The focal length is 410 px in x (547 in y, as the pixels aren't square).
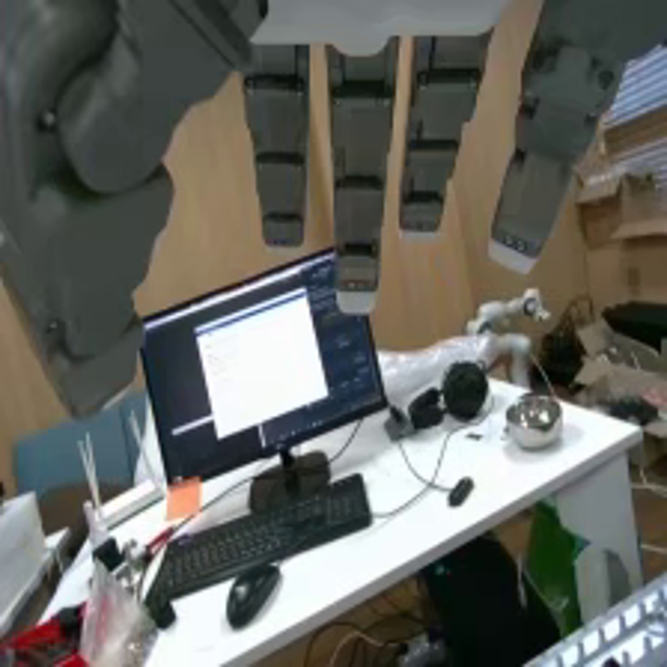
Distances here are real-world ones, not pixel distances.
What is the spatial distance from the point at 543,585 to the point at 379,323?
154.0 cm

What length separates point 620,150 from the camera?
113.53 inches

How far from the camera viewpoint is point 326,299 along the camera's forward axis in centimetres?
100.9

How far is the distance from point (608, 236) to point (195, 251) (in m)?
2.90

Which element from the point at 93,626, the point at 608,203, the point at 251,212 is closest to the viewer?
the point at 93,626

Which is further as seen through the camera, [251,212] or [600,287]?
[600,287]

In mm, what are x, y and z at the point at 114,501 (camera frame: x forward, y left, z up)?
(1193, 657, -376)

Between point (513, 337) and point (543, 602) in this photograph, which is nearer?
point (543, 602)

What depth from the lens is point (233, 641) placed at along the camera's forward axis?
62.8cm

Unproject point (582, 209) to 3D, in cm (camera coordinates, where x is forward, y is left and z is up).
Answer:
(312.1, -188.2, 71.1)

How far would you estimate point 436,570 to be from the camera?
3.420ft

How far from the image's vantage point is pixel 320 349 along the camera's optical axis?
1003 mm

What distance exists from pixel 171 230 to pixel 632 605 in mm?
2639

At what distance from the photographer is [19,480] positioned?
7.046 ft

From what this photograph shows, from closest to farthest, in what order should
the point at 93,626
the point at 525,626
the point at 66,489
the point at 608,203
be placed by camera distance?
the point at 93,626 → the point at 525,626 → the point at 66,489 → the point at 608,203

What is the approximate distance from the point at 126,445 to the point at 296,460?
1.56m

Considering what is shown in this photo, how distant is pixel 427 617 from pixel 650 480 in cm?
130.1

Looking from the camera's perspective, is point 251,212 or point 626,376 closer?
point 626,376

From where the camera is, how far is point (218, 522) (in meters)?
0.96

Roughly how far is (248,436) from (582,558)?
86.7 cm

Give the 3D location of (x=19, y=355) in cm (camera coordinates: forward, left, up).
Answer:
(235.5, 185.5, -10.4)

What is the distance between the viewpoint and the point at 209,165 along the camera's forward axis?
2.59 meters

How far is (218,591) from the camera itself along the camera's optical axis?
74.5 centimetres
